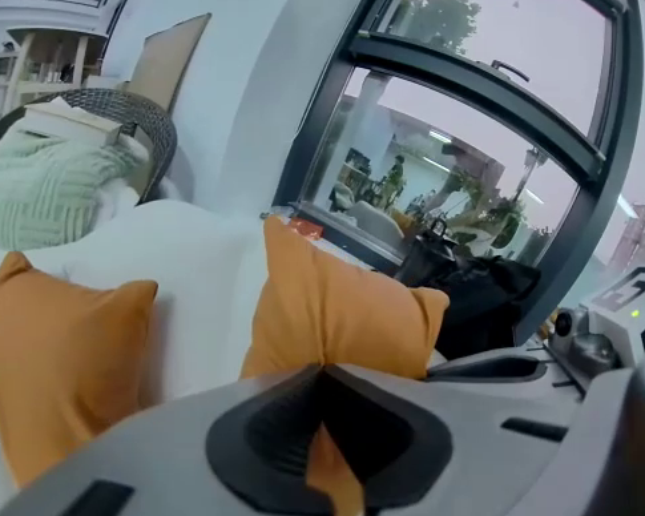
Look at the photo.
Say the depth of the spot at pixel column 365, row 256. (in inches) Around 25.7 in.
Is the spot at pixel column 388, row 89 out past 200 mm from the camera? Yes.
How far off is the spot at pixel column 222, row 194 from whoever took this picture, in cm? Somewhere near 48.0 cm.
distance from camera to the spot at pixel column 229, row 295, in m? Maybe 0.231 m.
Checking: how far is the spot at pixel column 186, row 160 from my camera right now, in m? 0.499 m or so.
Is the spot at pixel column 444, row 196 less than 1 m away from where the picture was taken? Yes.
